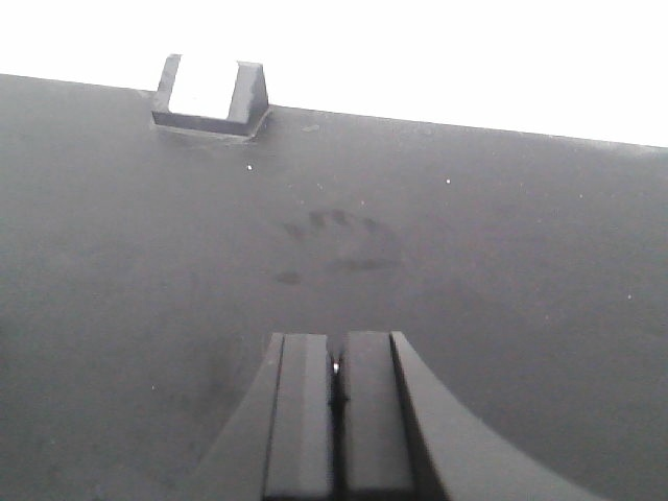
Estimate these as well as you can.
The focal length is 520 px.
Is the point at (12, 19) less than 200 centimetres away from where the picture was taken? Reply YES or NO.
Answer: YES
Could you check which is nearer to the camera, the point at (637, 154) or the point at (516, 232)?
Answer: the point at (516, 232)
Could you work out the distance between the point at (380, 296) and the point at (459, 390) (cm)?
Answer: approx. 12 centimetres
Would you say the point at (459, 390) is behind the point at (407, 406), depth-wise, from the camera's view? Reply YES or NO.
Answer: YES
